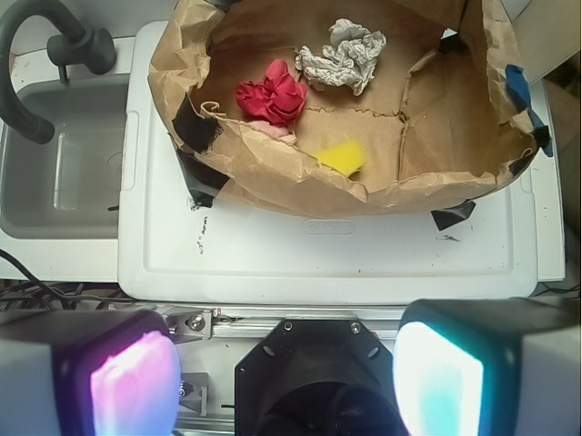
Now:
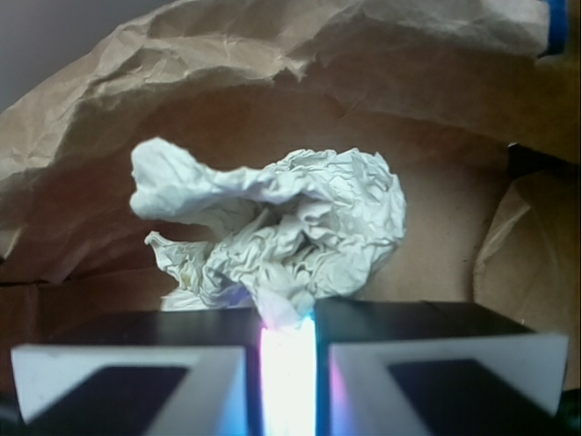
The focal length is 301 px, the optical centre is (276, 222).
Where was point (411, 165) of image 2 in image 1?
[394, 36]
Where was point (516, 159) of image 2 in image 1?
[443, 45]
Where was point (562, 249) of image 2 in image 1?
[453, 91]
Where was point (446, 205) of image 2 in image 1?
[405, 59]
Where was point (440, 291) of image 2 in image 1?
[390, 93]
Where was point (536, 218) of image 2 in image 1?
[445, 74]
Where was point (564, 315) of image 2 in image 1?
[446, 120]
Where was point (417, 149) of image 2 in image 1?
[398, 28]
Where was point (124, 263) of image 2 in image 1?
[243, 49]
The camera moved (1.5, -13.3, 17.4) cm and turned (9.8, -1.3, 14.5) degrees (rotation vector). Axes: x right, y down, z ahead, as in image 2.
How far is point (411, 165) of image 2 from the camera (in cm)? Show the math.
In image 1: (394, 36)
Lens distortion: too large to triangulate
Depth by eye ≈ 14.4 cm
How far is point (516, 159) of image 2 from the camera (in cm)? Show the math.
In image 1: (443, 45)
Lens distortion: too large to triangulate
Depth by eye ≈ 13.3 cm
